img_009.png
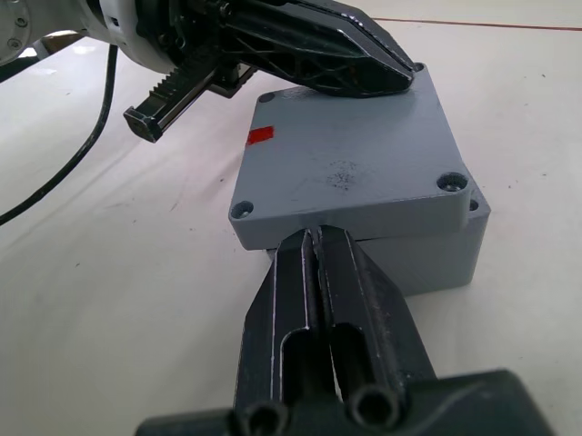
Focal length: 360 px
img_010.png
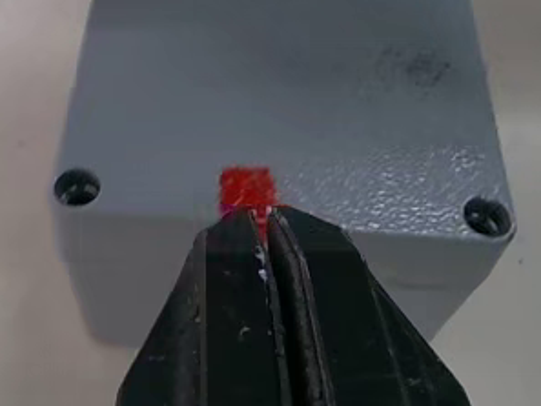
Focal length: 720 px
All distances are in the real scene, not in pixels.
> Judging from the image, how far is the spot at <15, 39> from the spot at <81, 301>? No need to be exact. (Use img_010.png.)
roughly 100 millimeters
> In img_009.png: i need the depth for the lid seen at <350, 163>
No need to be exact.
roughly 108 millimeters
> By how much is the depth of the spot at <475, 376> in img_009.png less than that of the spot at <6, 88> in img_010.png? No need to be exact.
138 millimeters
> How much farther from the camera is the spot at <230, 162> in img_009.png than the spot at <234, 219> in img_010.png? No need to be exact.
111 millimeters
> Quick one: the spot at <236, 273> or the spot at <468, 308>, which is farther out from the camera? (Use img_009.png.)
the spot at <236, 273>
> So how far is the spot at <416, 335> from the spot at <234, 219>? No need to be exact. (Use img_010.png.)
roughly 28 millimeters
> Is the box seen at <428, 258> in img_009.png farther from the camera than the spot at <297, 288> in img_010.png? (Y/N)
Y
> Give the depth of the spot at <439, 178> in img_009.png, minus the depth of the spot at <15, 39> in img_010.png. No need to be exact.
-100 millimeters
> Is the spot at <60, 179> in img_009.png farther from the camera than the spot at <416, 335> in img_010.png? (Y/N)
Y
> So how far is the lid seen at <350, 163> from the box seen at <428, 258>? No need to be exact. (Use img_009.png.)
roughly 40 millimeters
